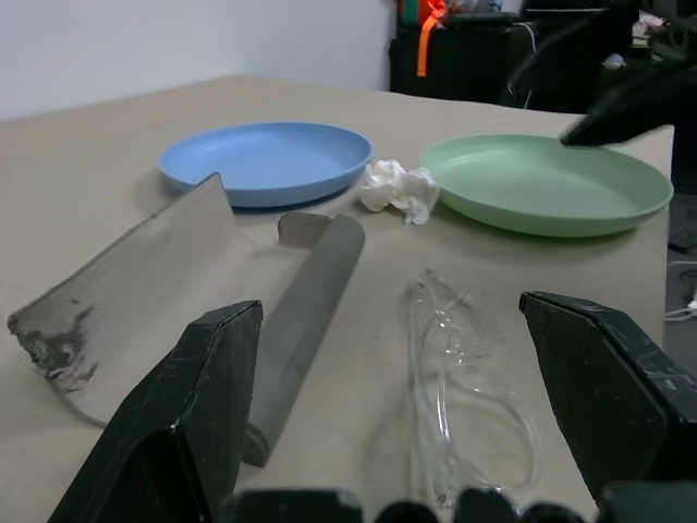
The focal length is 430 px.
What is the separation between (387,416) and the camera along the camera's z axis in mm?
182

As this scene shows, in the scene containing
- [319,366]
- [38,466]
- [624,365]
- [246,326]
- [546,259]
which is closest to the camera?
[624,365]

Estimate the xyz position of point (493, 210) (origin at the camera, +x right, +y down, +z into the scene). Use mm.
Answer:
(102, -37, 303)

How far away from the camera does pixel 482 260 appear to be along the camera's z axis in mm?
278

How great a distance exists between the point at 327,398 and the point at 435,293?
0.096 meters

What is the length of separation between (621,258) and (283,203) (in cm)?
24.3

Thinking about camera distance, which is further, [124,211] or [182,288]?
[124,211]

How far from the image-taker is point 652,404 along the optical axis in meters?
0.060

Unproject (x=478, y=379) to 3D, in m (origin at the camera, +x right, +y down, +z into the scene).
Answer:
(0.060, 0.054, 0.198)

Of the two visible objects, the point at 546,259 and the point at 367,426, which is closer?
the point at 367,426

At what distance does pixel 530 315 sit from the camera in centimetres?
10.0

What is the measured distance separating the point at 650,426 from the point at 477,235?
0.254 metres

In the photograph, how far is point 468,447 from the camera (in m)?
0.170

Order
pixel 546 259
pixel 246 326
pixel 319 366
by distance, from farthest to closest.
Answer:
1. pixel 546 259
2. pixel 319 366
3. pixel 246 326

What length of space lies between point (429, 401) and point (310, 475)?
60 mm

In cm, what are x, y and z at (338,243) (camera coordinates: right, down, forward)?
(-0.6, -1.2, 25.0)

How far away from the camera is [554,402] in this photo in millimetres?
89

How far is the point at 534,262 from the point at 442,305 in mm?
80

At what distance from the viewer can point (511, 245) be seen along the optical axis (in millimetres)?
295

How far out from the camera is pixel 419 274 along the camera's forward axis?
10.54 inches

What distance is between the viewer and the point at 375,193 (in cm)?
34.1

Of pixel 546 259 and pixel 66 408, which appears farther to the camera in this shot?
pixel 546 259
